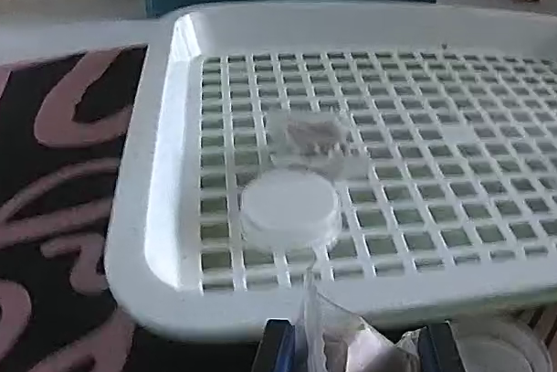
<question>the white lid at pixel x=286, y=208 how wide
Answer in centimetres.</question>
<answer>~3.8 centimeters.</answer>
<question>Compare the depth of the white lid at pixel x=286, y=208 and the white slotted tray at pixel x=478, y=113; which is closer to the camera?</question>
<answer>The white lid.</answer>
